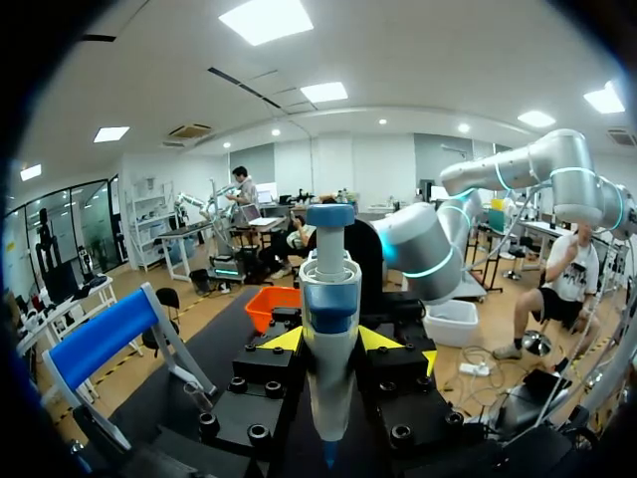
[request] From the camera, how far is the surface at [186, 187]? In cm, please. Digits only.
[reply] 435.7
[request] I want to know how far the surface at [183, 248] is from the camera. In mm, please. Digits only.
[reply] 2544
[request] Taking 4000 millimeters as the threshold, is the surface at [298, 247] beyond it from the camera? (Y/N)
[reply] N
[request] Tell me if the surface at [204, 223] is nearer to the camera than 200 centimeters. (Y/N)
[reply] N
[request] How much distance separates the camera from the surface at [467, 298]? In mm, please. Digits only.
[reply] 1951
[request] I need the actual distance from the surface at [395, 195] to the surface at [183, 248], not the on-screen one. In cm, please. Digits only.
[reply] 468.7
